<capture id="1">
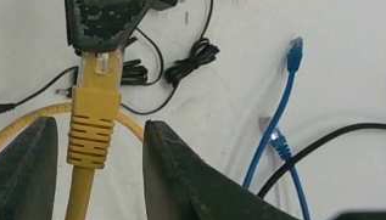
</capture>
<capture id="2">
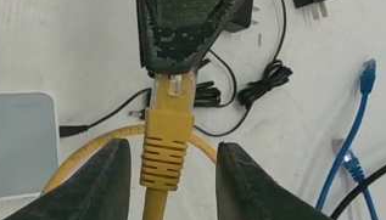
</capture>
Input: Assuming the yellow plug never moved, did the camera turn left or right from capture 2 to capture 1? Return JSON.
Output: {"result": "right"}
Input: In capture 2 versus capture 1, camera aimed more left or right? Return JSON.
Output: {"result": "left"}
